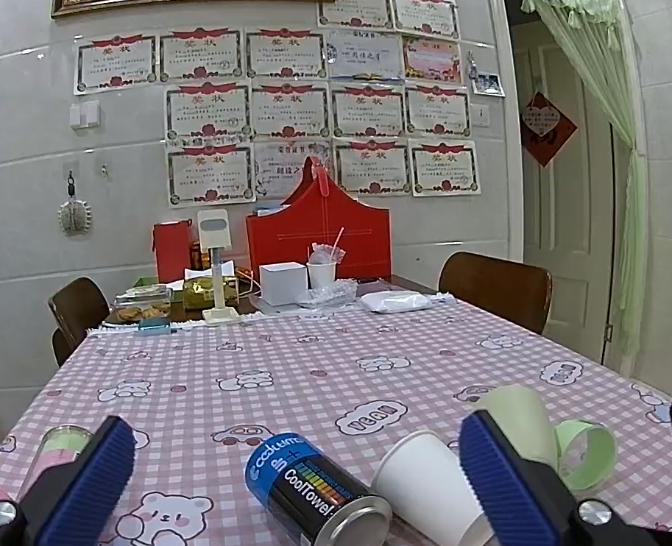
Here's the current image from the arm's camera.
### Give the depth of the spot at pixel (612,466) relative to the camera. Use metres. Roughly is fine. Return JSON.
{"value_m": 0.33}

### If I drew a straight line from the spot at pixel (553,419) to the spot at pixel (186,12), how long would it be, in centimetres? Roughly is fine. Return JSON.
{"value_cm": 149}

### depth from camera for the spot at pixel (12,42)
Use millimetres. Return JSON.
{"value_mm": 1102}

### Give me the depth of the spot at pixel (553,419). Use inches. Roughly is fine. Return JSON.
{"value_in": 18}

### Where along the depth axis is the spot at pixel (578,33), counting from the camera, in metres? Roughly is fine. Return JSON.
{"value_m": 1.65}

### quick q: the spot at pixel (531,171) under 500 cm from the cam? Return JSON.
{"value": true}

